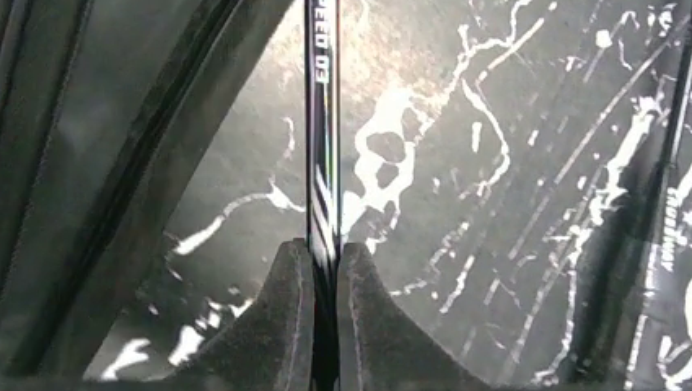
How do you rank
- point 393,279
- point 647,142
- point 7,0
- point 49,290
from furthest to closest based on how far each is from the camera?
1. point 647,142
2. point 393,279
3. point 49,290
4. point 7,0

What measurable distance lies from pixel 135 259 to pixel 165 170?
32 millimetres

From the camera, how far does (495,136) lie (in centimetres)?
26.7

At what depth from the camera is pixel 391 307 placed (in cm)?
10.5

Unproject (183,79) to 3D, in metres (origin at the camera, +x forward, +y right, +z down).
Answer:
(0.229, -0.053, -0.038)

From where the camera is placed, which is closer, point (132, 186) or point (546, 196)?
point (132, 186)

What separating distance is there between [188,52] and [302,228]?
7.2 cm

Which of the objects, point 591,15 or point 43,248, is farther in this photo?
point 591,15

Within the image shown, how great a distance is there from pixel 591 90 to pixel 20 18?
206 mm

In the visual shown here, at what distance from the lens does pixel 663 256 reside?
30.3 centimetres

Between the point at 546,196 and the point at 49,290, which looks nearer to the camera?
the point at 49,290

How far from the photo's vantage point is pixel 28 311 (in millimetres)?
229

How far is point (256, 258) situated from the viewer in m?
0.249

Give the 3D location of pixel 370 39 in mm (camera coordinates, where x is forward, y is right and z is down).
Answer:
(244, 8, -54)

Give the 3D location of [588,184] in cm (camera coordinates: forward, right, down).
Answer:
(28.4, 9.7, -0.4)

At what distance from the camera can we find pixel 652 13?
0.277m

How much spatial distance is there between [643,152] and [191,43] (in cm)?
18.6

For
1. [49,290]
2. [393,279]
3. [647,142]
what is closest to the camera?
[49,290]

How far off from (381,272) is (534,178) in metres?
0.071

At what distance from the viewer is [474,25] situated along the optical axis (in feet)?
0.837

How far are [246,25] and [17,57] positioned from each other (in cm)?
7.2

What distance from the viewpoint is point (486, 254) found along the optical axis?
0.907 feet

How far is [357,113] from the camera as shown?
24.9 cm
